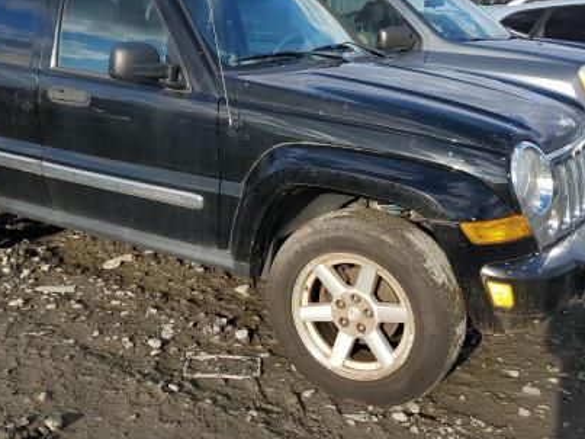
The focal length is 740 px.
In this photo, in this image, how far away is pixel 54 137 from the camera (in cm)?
390

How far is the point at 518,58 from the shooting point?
6.26m

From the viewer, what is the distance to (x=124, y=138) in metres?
3.63

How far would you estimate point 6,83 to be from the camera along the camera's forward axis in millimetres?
3990

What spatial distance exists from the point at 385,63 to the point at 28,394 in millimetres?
2486

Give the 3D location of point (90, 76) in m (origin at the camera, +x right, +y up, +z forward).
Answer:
(-1.04, 0.74, 3.72)

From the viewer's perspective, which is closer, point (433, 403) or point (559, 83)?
point (433, 403)

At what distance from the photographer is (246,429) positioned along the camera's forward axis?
3089mm

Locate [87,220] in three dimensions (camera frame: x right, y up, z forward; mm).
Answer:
(-1115, -5, 3973)

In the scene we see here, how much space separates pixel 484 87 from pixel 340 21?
1277mm

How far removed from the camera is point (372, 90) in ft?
10.9

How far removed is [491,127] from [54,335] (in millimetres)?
2388

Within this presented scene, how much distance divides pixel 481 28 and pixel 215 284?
4020 millimetres

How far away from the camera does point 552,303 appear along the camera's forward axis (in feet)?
9.91

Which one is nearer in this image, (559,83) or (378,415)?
(378,415)

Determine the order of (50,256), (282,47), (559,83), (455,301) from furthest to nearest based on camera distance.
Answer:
(559,83) → (50,256) → (282,47) → (455,301)

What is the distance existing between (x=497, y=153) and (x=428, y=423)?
3.83ft

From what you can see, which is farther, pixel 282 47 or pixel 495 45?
pixel 495 45

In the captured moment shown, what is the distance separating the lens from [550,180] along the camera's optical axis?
311cm

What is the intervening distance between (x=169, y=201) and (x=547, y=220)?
67.3 inches

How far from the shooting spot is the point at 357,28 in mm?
6706

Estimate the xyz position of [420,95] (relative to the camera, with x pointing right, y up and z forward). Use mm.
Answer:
(569, 556, 3329)

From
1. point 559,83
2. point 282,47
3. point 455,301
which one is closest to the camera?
point 455,301
